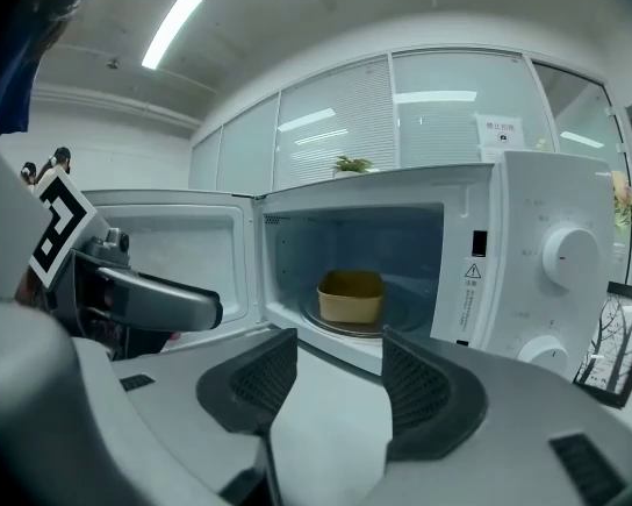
Between the point at <351, 262> and the point at <239, 314>, the object deeper in the scene is the point at <351, 262>.
The point at <383, 134> has a depth from the camera of 38.4 in.
The point at <370, 390> is at a depth of 7.1 in.
The distance between the lens and the point at <241, 240> is 11.6 in.
